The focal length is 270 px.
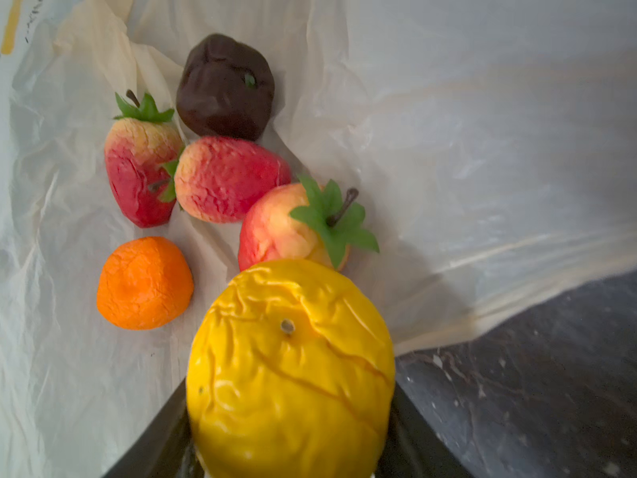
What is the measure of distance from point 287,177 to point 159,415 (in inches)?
4.78

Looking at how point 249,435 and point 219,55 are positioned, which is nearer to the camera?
point 249,435

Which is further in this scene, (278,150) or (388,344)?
(278,150)

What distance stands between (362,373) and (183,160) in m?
0.139

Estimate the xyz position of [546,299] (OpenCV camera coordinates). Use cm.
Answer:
(10.1, 2.5, 13.3)

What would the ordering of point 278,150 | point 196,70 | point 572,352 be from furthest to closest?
1. point 278,150
2. point 196,70
3. point 572,352

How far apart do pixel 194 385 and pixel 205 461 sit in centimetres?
1.7

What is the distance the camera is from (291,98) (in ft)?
0.601

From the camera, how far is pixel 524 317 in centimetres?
13.5

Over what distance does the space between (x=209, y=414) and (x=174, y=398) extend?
0.020 meters

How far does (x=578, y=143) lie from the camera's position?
13.4 cm

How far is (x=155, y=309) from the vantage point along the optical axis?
0.161m

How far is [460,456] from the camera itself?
0.135 metres

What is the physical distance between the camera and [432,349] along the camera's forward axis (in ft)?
0.472

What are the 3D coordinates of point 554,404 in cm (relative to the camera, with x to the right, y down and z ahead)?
(10.0, 6.6, 12.8)

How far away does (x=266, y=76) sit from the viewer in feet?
0.551

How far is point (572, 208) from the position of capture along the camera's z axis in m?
0.133

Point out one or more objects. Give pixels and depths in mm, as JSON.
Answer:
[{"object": "dark brown round fruit", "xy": [223, 87], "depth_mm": 151}, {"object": "orange tangerine", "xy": [146, 283], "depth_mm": 159}]
